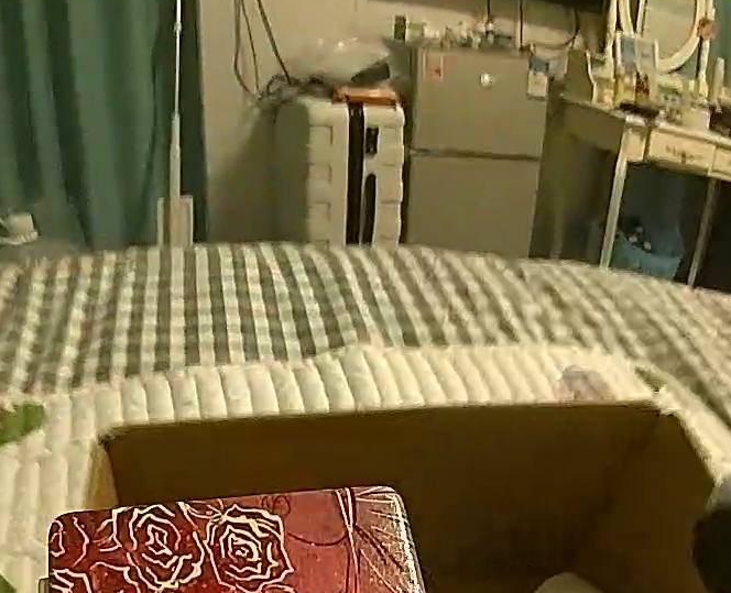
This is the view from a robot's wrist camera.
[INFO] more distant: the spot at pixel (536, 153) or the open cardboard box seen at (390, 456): the spot at pixel (536, 153)
